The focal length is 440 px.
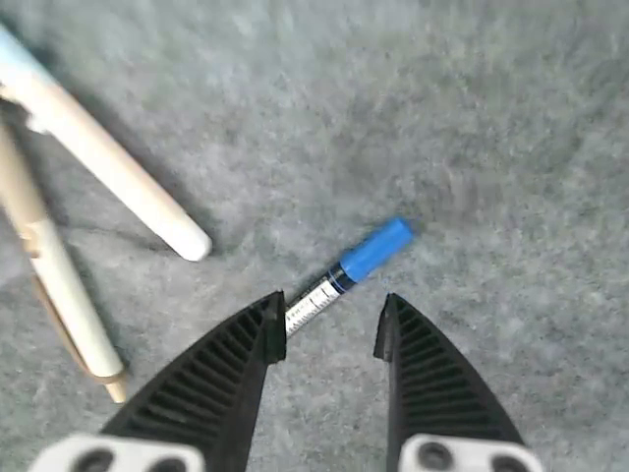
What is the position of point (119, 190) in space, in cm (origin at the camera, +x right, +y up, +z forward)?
(-6.9, 1.6, 15.0)

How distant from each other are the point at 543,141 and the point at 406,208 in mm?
48

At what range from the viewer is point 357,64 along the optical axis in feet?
0.456

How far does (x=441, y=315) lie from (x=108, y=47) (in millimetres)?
145

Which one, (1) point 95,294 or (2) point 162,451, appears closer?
(2) point 162,451

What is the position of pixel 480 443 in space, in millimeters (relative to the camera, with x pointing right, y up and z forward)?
(27, -35, 76)

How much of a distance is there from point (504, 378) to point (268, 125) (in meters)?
0.128

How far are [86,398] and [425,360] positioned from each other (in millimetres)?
155

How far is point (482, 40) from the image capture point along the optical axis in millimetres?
135

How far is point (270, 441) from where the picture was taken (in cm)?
19.0

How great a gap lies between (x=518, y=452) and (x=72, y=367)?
0.572 feet

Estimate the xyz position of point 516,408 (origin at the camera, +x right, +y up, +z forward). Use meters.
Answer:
(0.076, -0.068, 0.175)

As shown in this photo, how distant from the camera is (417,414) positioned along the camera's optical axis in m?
0.087

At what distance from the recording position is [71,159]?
0.154 metres

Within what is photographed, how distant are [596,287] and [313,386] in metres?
0.111

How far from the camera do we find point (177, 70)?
0.470 feet

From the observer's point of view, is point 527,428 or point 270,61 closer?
point 270,61

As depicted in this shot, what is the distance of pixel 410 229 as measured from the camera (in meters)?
0.152

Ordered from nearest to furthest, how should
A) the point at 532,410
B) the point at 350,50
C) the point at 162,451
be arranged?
the point at 162,451
the point at 350,50
the point at 532,410

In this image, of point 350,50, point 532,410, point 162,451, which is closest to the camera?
point 162,451

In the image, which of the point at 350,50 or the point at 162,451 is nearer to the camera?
the point at 162,451

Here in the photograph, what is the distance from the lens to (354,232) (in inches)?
6.14

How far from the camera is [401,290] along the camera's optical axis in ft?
0.530
